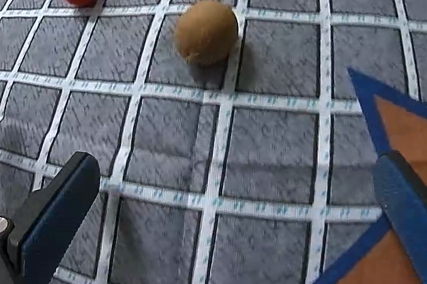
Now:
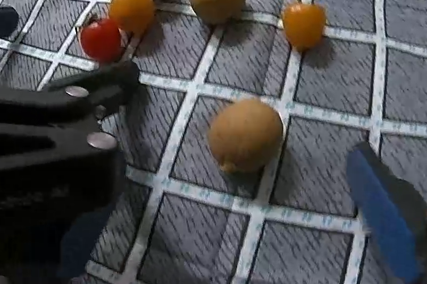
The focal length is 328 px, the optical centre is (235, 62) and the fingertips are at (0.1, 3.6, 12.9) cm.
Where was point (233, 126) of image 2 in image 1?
[192, 20]
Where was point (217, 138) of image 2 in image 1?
[182, 33]
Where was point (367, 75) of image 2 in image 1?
out of view
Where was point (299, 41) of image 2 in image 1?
out of view
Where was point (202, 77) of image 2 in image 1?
[167, 0]
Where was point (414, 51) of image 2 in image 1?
out of view
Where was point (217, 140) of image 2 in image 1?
[182, 34]
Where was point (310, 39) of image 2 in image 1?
out of view
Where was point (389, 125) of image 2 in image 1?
[338, 17]
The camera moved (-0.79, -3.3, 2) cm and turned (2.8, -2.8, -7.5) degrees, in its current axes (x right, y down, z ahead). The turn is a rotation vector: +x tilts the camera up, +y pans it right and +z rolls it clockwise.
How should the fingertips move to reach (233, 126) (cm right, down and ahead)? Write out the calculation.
In image 1: (192, 20)
Lens distortion: small
With the camera's turn undone = (192, 20) rotated by (-2.8, 2.8, 7.5) degrees = (213, 32)
Disparity in y = 32 - 126 = -94 px
Pixels from centre = 32 - 62 = -30 px
Depth = (focal length × move down - pixels from centre × move ahead) / disparity = (328 × (-3.3) - (-30) × 2) / (-94) = (-1082.4 - (-60)) / (-94) = -1022.4 / (-94) = 10.9 cm
Right of the camera = (x - centre x) × depth / focal length = (233 - 235) × 10.9 / 328 = -0.1 cm
Down from the camera = (y - centre y) × depth / focal length = (126 - 62) × 10.9 / 328 = 2.1 cm
Offset = (right, down, depth) - fingertips = (-0.1, 2.1, 10.9) - (0.1, 3.6, 12.9) = (-0.2, -1.5, -2.0) cm
Would the fingertips close on that exact spot? no
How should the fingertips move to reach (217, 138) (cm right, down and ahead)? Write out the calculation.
In image 1: (182, 33)
Lens distortion: small
With the camera's turn undone = (182, 33) rotated by (-2.8, 2.8, 7.5) degrees = (202, 44)
Disparity in y = 44 - 138 = -94 px
Pixels from centre = 44 - 62 = -18 px
Depth = (focal length × move down - pixels from centre × move ahead) / disparity = (328 × (-3.3) - (-18) × 2) / (-94) = (-1082.4 - (-36)) / (-94) = -1046.4 / (-94) = 11.1 cm
Right of the camera = (x - centre x) × depth / focal length = (217 - 235) × 11.1 / 328 = -0.6 cm
Down from the camera = (y - centre y) × depth / focal length = (138 - 62) × 11.1 / 328 = 2.6 cm
Offset = (right, down, depth) - fingertips = (-0.6, 2.6, 11.1) - (0.1, 3.6, 12.9) = (-0.7, -1.0, -1.8) cm
Would the fingertips close on that exact spot? maybe
